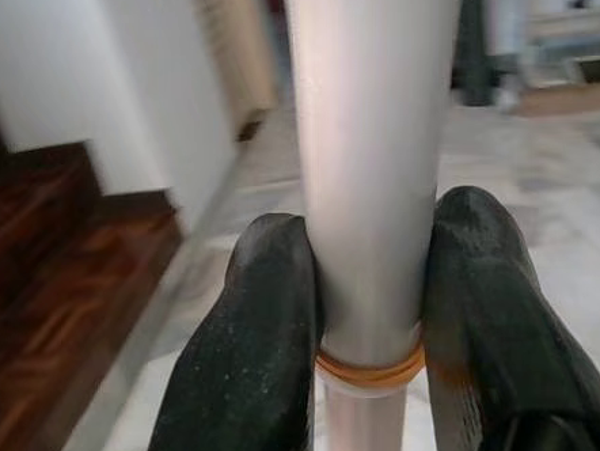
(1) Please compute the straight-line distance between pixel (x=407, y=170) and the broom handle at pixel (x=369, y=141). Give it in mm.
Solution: 8 mm
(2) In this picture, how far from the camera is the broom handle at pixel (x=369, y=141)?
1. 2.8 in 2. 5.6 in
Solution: 1.
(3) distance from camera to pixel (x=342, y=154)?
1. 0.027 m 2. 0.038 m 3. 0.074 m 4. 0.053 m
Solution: 3.
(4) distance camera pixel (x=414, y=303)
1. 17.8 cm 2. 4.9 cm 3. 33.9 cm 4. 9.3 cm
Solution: 4.
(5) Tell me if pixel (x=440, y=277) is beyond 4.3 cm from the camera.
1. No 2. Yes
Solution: 2.
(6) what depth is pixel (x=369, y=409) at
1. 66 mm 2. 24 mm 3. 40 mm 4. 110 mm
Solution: 4.
